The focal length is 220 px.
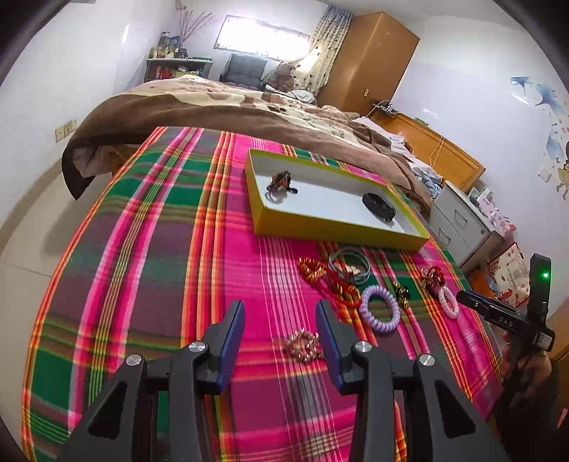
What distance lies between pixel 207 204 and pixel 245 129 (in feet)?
1.860

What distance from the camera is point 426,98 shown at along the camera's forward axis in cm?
139.9

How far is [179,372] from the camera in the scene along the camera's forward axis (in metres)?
0.061

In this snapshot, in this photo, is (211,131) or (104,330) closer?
(104,330)

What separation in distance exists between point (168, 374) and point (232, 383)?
6.3 centimetres

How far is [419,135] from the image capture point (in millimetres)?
1450

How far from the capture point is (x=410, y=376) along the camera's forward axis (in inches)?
2.45

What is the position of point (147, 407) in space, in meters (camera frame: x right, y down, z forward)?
(-0.047, 0.055, 0.049)

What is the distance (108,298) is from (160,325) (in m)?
0.046

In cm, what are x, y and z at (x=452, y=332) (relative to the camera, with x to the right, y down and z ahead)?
(23.0, 11.3, 21.1)

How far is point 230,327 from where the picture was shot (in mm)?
92

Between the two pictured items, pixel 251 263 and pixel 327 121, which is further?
pixel 327 121

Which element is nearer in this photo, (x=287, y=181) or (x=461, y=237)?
(x=287, y=181)

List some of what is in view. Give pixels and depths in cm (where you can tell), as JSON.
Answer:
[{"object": "purple coil ring", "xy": [379, 309]}, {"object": "grey cord", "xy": [350, 265]}, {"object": "plaid cloth", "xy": [160, 249], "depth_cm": 16.3}, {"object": "shallow yellow-green box", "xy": [317, 233], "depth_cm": 22.8}, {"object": "black band", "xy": [379, 206]}, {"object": "beaded bracelet", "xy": [302, 347]}]

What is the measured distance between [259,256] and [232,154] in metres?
0.218

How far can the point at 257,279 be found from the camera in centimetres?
17.9

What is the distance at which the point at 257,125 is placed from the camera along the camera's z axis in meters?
0.694

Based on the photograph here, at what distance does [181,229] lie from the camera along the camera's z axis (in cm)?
18.5
